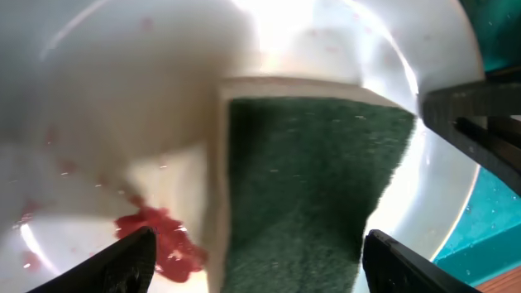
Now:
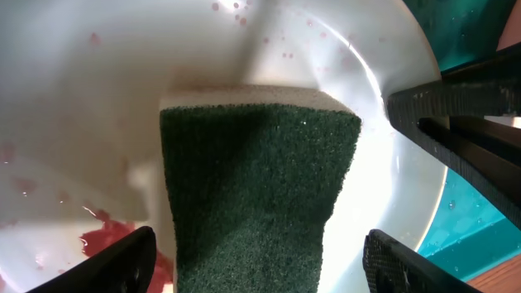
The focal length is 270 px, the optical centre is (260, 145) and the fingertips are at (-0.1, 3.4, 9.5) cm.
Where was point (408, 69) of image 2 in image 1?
[450, 68]
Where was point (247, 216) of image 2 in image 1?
[295, 208]
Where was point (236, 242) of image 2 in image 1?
[281, 233]
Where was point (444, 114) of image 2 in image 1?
[486, 114]
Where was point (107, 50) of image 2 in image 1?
[159, 36]
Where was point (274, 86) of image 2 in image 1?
[319, 80]
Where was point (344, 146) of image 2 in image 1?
[397, 141]
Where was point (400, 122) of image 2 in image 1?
[435, 121]
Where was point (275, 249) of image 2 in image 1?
[317, 241]
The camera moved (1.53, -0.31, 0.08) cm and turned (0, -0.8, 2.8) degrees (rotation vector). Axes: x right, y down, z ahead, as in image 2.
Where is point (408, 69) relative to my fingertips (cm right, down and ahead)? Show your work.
Same point in image 1: (450, 68)
Lens distortion: small
Corrected for the turn = (450, 68) rotated by (0, 0.8, -2.8) degrees = (452, 58)
Shift in x = 452 - 408 = 44 px
Pixels from centre = 452 - 260 = 192 px
Depth = (focal length × move right - pixels from centre × move ahead) / shift = (270 × 1.53 - 192 × 0.08) / 44 = (413.1 - 15.36) / 44 = 397.74 / 44 = 9.0 cm
Right of the camera = (x - centre x) × depth / focal length = (408 - 260) × 9.0 / 270 = 4.9 cm
Down from the camera = (y - centre y) × depth / focal length = (69 - 145) × 9.0 / 270 = -2.5 cm
From the fingertips = (right, down, depth) - fingertips = (4.9, -2.5, 9.0) - (-0.1, 3.4, 9.5) = (5.0, -5.9, -0.5) cm
Between the fingers? no
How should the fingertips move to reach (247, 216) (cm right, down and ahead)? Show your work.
Same point in image 1: (295, 208)
Lens distortion: small
Corrected for the turn = (295, 208) rotated by (0, 0.8, -2.8) degrees = (302, 206)
Shift in x = 302 - 247 = 55 px
Pixels from centre = 302 - 260 = 42 px
Depth = (focal length × move right - pixels from centre × move ahead) / shift = (270 × 1.53 - 42 × 0.08) / 55 = (413.1 - 3.36) / 55 = 409.74 / 55 = 7.4 cm
Right of the camera = (x - centre x) × depth / focal length = (247 - 260) × 7.4 / 270 = -0.4 cm
Down from the camera = (y - centre y) × depth / focal length = (216 - 145) × 7.4 / 270 = 1.9 cm
From the fingertips = (right, down, depth) - fingertips = (-0.4, 1.9, 7.4) - (-0.1, 3.4, 9.5) = (-0.3, -1.5, -2.1) cm
Between the fingers? no
